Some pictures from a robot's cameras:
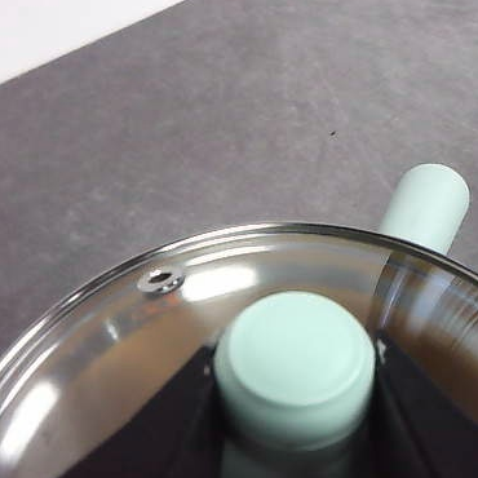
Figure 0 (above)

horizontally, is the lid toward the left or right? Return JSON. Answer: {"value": "left"}
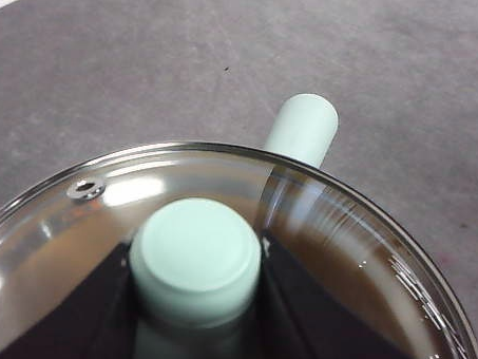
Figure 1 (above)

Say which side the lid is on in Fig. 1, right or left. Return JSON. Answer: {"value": "left"}
